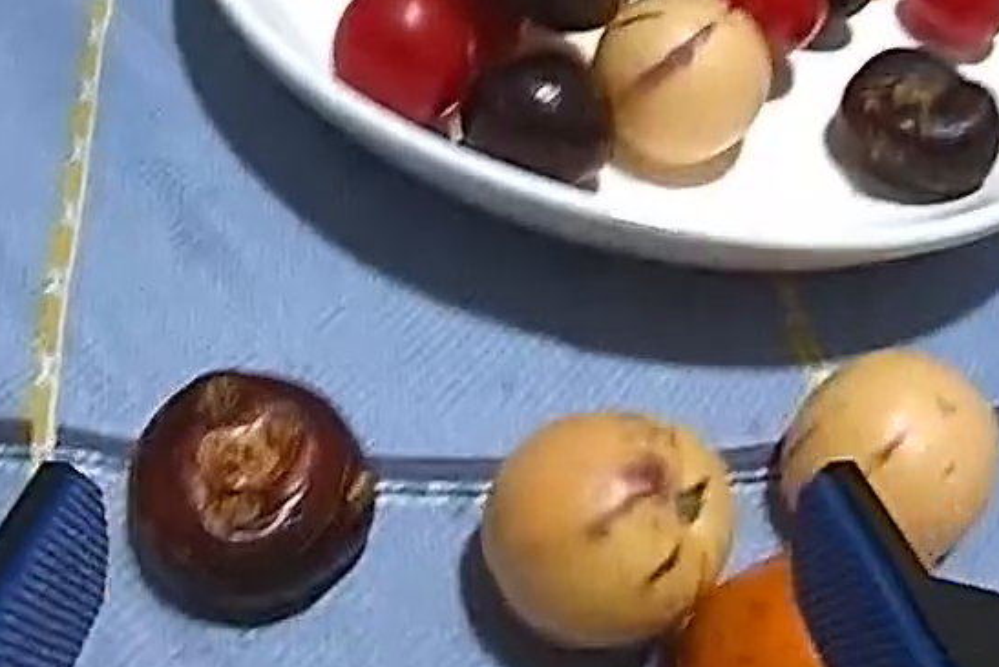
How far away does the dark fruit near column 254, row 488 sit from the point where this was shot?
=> approximately 17.7 cm
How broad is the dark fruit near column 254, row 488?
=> approximately 4.1 cm
